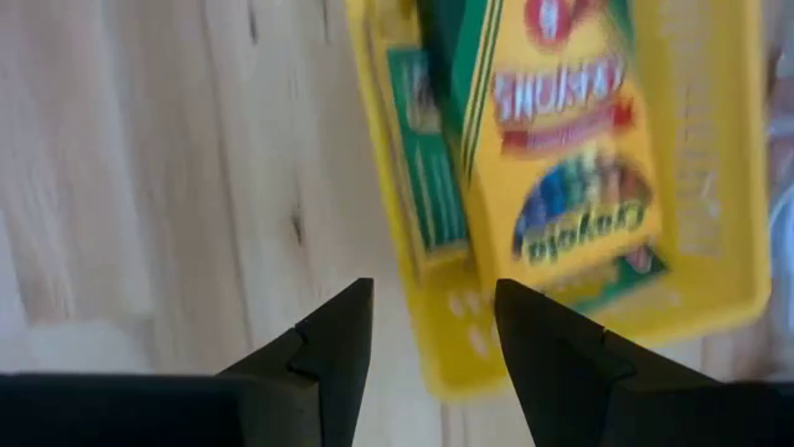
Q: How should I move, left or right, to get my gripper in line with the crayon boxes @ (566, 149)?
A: Right.
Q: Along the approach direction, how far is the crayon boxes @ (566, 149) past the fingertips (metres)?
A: 0.032 m.
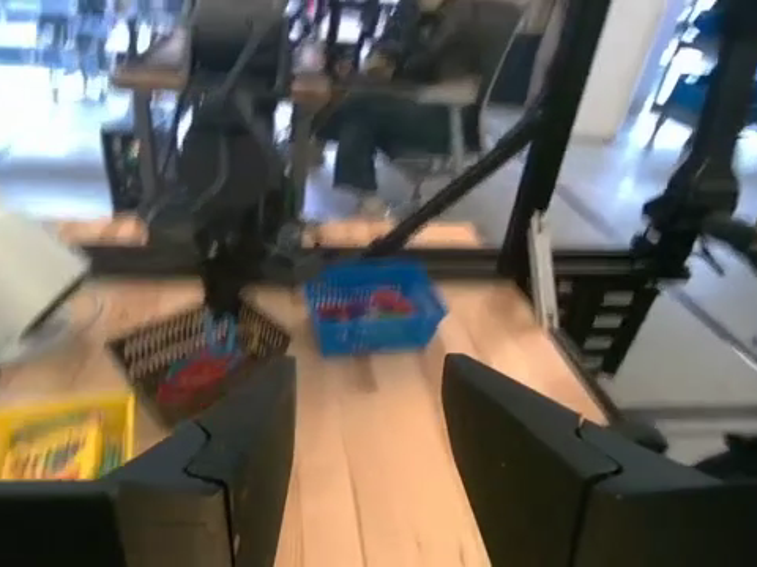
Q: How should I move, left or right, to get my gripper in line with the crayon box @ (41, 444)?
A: Left.
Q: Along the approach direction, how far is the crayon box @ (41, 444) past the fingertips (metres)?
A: 0.240 m.
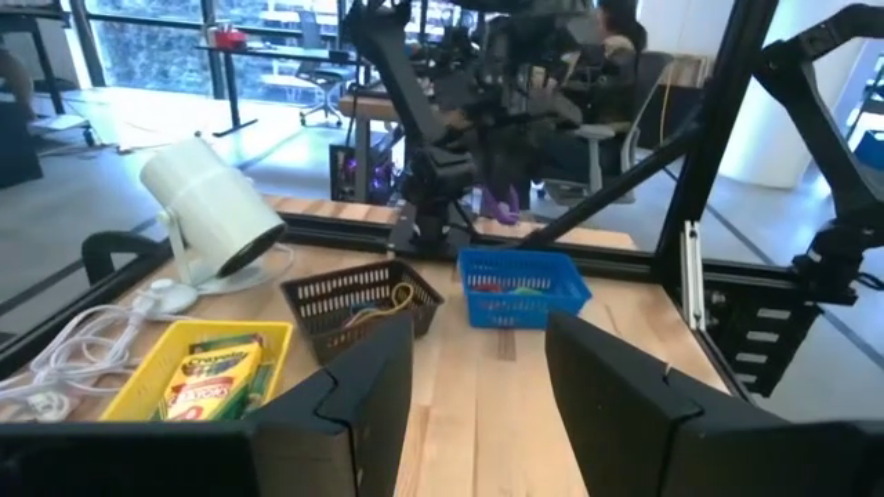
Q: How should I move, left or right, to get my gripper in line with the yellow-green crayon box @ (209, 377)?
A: Left.
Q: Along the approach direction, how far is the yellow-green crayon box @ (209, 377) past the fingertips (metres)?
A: 0.226 m.
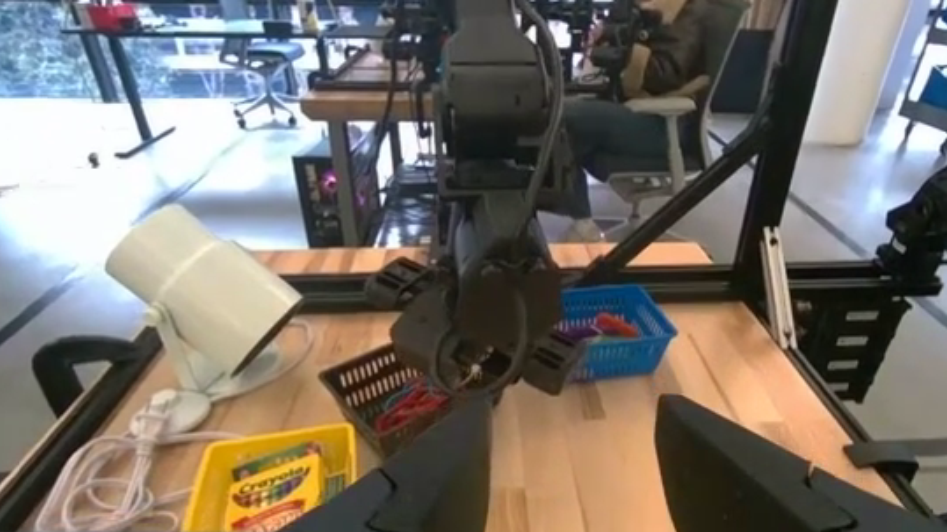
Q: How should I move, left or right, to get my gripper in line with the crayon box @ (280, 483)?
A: Left.
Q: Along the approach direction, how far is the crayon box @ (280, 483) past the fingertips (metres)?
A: 0.270 m.
